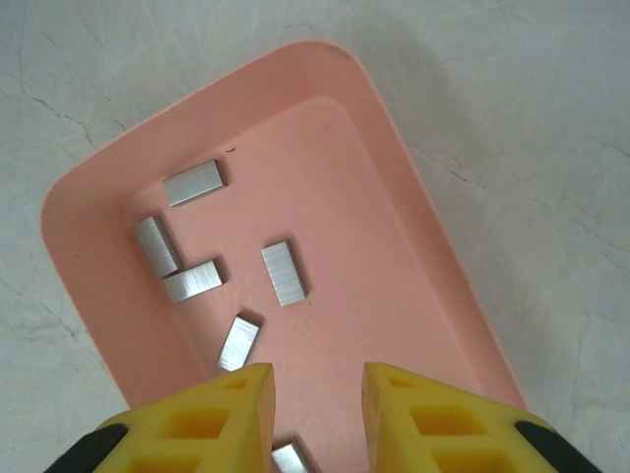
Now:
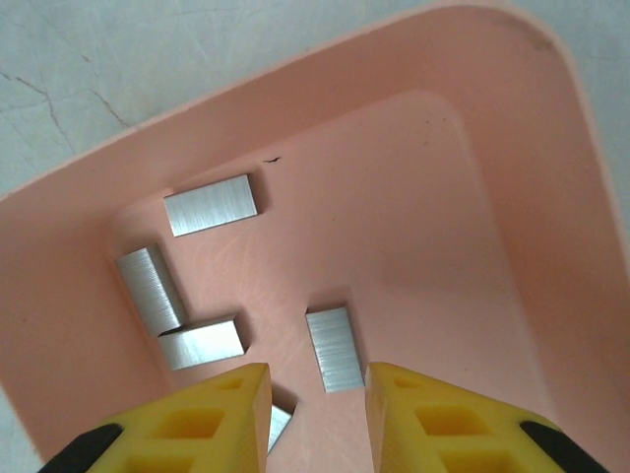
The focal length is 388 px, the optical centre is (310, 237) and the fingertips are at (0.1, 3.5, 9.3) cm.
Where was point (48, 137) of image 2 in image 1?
[85, 152]
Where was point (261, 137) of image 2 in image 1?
[219, 133]
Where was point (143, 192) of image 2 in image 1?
[147, 179]
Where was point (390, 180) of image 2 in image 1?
[308, 155]
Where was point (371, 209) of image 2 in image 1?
[298, 175]
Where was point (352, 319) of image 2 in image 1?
[292, 250]
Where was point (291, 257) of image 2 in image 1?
[249, 214]
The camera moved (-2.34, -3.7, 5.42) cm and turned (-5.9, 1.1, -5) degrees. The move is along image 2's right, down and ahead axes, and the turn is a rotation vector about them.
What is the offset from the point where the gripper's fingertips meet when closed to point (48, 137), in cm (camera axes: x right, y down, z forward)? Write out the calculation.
Match in image 1: (85, 152)
Lens distortion: small
With the camera's turn undone = (85, 152) rotated by (5.9, -1.1, 5) degrees = (78, 87)
Disparity in y = 87 - 137 = -50 px
Pixels from centre = 87 - 237 = -150 px
Depth = (focal length * move down - pixels from centre * move ahead) / disparity = (388 * (-3.7) - (-150) * 5.42) / (-50) = (-1435.6 - (-813)) / (-50) = -622.6 / (-50) = 12.5 cm
Right of the camera = (x - centre x) * depth / focal length = (48 - 310) * 12.5 / 388 = -8.4 cm
Down from the camera = (y - centre y) * depth / focal length = (137 - 237) * 12.5 / 388 = -3.2 cm
Offset = (right, down, depth) - fingertips = (-8.4, -3.2, 12.5) - (0.1, 3.5, 9.3) = (-8.5, -6.7, 3.2) cm
Between the fingers? no
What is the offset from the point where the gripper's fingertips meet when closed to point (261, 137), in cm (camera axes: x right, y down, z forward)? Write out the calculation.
Match in image 1: (219, 133)
Lens distortion: small
With the camera's turn undone = (219, 133) rotated by (5.9, -1.1, 5) degrees = (219, 80)
Disparity in y = 80 - 137 = -57 px
Pixels from centre = 80 - 237 = -157 px
Depth = (focal length * move down - pixels from centre * move ahead) / disparity = (388 * (-3.7) - (-157) * 5.42) / (-57) = (-1435.6 - (-850.94)) / (-57) = -584.66 / (-57) = 10.3 cm
Right of the camera = (x - centre x) * depth / focal length = (261 - 310) * 10.3 / 388 = -1.3 cm
Down from the camera = (y - centre y) * depth / focal length = (137 - 237) * 10.3 / 388 = -2.7 cm
Offset = (right, down, depth) - fingertips = (-1.3, -2.7, 10.3) - (0.1, 3.5, 9.3) = (-1.4, -6.2, 1.0) cm
Between the fingers? no
